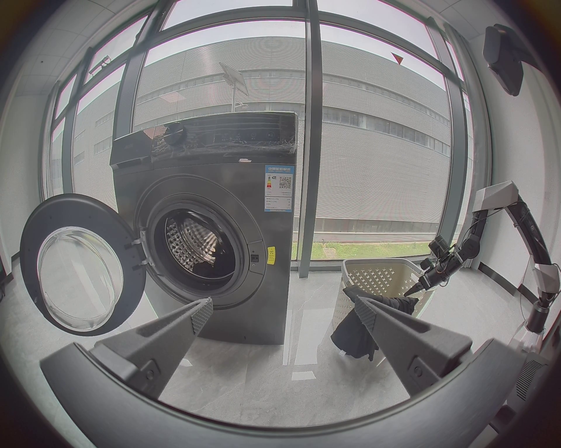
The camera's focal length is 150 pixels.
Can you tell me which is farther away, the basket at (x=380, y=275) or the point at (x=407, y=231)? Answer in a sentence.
Out of the basket at (x=380, y=275) and the point at (x=407, y=231), the one further from the camera is the point at (x=407, y=231).

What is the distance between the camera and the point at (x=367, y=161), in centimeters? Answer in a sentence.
Measured from the camera, the point at (x=367, y=161) is 92.6 centimeters away.

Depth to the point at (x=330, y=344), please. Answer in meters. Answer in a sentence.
The camera sees the point at (x=330, y=344) at a depth of 0.563 meters.

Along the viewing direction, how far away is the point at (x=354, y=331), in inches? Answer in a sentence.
The distance between the lens and the point at (x=354, y=331) is 16.5 inches.

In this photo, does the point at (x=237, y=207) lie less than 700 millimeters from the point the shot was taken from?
Yes.

